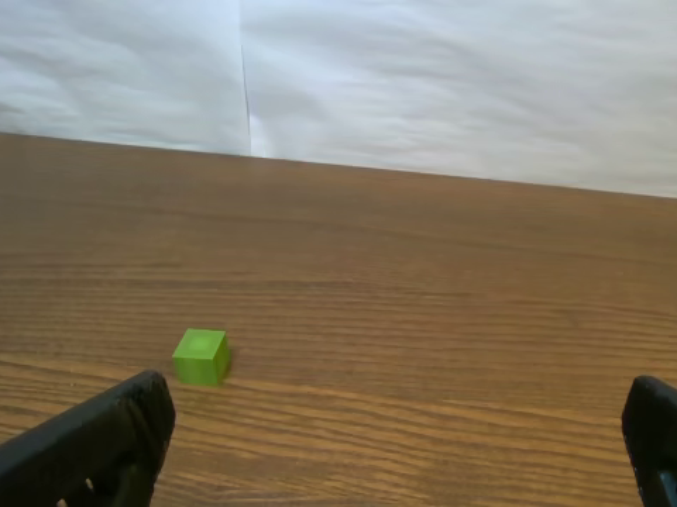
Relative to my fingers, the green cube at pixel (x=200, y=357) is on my left.
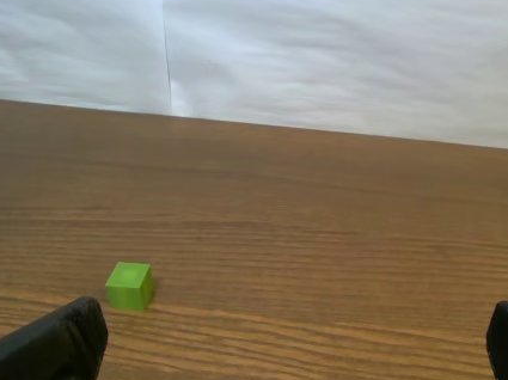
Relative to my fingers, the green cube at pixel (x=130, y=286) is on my left.
